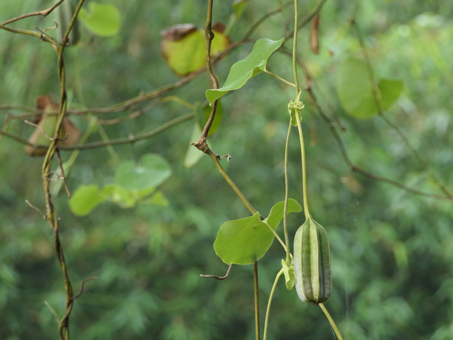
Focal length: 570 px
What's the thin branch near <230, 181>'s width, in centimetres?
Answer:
0.3 cm
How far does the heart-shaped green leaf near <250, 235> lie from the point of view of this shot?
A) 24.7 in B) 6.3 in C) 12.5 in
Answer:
C)
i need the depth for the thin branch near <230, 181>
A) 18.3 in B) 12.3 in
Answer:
B)
